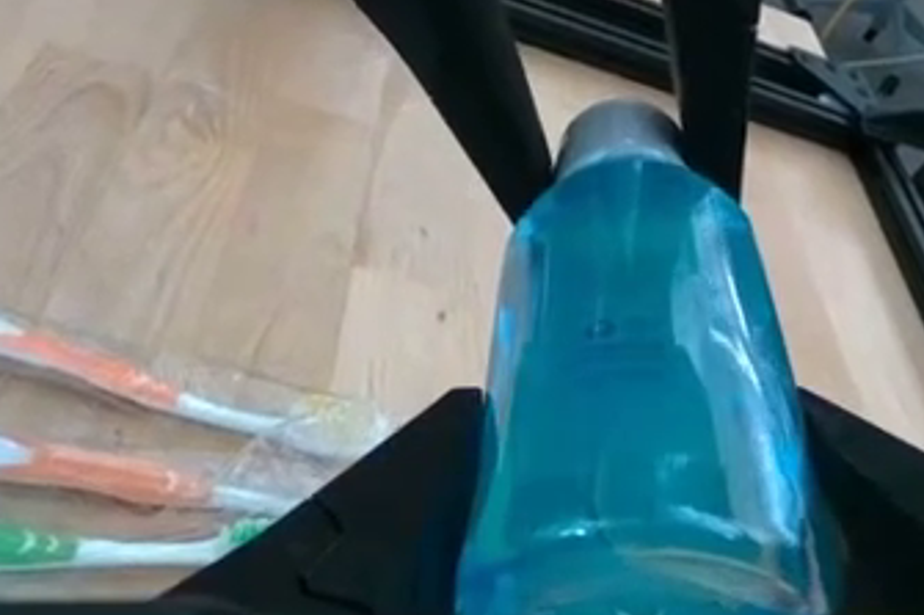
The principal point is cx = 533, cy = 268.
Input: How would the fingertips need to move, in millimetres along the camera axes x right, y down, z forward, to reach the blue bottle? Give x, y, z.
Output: (-1, 7, -34)
